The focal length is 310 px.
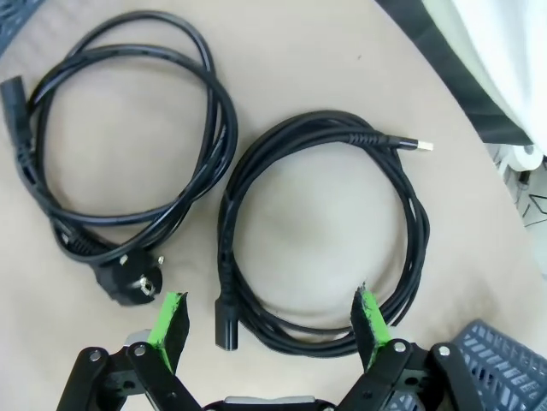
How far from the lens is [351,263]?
0.220 meters

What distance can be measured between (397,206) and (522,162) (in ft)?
4.512

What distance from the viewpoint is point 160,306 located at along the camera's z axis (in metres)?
0.208

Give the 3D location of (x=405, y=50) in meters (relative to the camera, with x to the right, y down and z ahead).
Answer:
(0.100, -0.122, 0.196)

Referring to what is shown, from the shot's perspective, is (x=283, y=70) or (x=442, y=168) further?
(x=442, y=168)

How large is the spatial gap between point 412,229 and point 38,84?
0.288 meters

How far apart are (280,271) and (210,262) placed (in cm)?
4.9

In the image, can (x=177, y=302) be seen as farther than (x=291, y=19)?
No

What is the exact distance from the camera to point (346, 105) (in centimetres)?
19.9

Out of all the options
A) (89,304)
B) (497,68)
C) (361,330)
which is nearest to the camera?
(361,330)

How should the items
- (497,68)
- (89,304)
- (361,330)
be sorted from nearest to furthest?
(361,330)
(497,68)
(89,304)

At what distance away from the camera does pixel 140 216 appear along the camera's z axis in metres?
0.175

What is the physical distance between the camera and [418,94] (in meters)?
0.203

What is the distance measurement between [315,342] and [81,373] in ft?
0.610

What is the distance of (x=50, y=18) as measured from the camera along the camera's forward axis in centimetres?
15.7

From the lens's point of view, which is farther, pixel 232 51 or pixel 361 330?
pixel 232 51

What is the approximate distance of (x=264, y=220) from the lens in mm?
206

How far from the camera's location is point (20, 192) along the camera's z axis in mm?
179

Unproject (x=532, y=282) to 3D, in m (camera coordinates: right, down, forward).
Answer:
(0.298, 0.080, 0.256)

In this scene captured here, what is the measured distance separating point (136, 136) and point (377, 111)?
6.52 inches

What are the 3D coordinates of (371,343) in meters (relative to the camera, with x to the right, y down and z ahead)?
(0.036, 0.047, 0.102)

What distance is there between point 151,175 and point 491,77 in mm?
244

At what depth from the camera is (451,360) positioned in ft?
0.263
